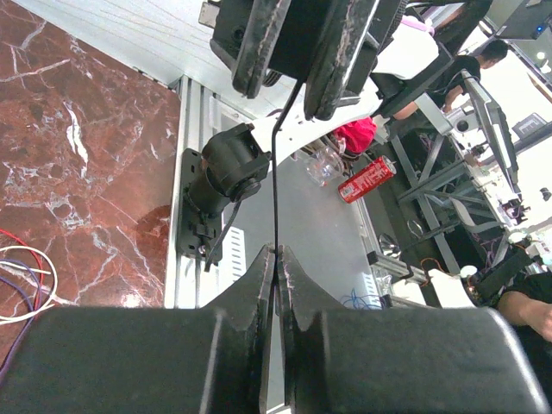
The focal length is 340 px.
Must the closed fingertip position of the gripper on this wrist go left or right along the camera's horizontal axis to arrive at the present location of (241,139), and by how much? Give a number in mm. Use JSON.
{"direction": "left", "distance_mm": 39}

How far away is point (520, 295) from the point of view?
892mm

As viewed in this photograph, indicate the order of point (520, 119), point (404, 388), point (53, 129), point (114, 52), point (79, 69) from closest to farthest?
point (404, 388), point (53, 129), point (79, 69), point (114, 52), point (520, 119)

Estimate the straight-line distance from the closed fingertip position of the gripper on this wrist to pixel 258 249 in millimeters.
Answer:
414

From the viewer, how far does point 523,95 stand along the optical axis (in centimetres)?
313.1

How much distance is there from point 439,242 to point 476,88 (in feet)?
9.116

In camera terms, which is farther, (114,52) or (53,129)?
(114,52)

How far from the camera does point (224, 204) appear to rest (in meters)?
0.492

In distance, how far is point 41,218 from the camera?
0.361 m

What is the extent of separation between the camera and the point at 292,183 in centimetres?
74.1

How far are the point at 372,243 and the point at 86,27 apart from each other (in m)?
0.746

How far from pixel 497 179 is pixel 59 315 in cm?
332.6

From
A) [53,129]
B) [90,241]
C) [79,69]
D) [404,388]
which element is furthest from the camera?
[79,69]

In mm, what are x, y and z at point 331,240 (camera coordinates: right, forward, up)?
(118, 730, -69)

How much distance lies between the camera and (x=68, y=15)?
54.6 cm

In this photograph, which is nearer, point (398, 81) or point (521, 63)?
point (398, 81)

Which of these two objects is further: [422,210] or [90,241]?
[422,210]

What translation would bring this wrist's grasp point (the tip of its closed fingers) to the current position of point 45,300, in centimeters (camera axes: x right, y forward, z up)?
(-21.9, 17.5, -7.2)

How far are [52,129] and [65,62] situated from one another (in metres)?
0.137

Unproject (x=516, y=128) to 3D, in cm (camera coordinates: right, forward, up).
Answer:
(217.4, 303.6, 72.7)

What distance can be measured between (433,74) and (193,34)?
0.430m

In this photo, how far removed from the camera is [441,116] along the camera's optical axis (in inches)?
29.13

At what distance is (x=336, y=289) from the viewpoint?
65.0cm

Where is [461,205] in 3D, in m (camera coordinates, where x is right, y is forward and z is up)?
(1.383, 2.510, 0.017)

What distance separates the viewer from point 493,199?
2.965 meters

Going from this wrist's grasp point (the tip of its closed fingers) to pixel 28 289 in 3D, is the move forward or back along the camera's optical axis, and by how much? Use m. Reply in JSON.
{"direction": "forward", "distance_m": 0.171}

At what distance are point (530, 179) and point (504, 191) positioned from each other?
334 mm
